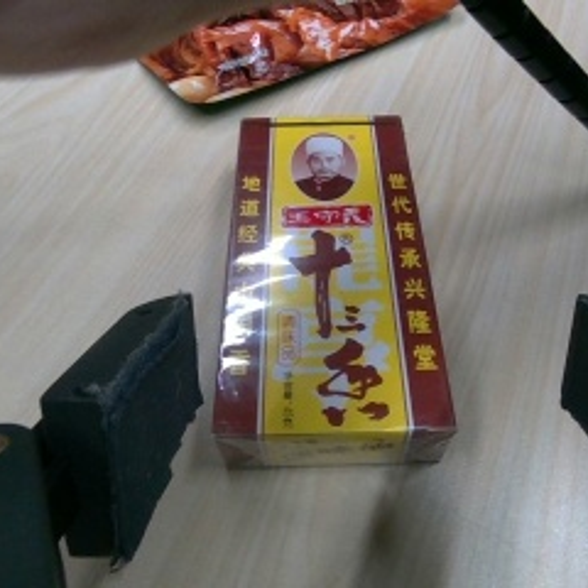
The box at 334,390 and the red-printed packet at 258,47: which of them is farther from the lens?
The red-printed packet is more distant.

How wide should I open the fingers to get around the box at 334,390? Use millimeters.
Maybe 57mm.

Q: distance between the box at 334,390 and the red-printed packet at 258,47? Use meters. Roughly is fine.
~0.18m

